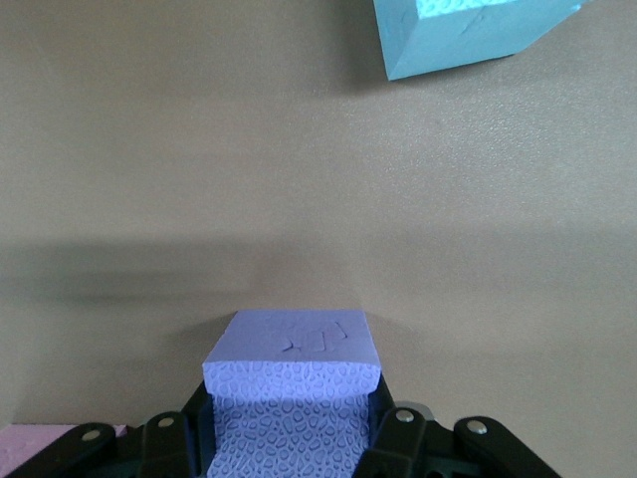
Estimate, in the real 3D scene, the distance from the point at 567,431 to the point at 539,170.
Approximately 13.0 centimeters.
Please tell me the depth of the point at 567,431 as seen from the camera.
Roughly 19.0 centimeters.
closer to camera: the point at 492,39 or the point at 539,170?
The nearer one is the point at 492,39.
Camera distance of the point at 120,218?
I'd estimate 18.0 centimeters.
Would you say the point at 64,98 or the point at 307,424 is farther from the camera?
Looks like the point at 64,98.
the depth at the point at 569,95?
17.2 centimeters from the camera.
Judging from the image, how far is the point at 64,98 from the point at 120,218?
approx 6.0 centimeters
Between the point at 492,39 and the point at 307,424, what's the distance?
Around 15.3 centimeters.
